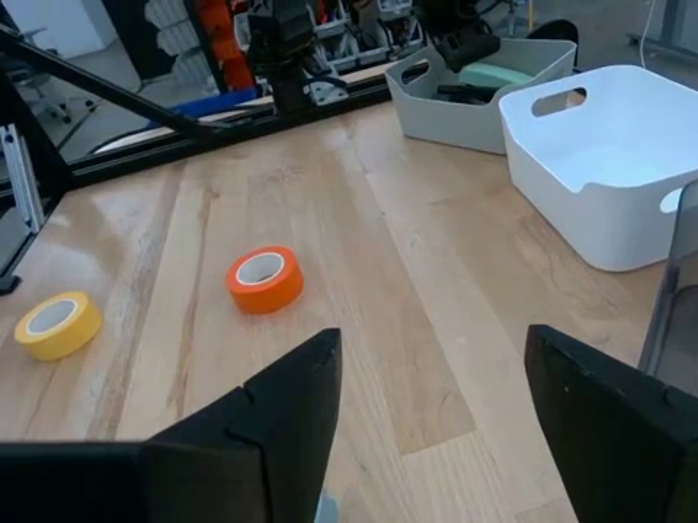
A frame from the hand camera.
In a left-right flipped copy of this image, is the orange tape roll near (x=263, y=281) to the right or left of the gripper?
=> Right
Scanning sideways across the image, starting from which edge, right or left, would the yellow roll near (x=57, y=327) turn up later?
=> Right
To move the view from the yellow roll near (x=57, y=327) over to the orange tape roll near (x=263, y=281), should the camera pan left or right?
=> Right
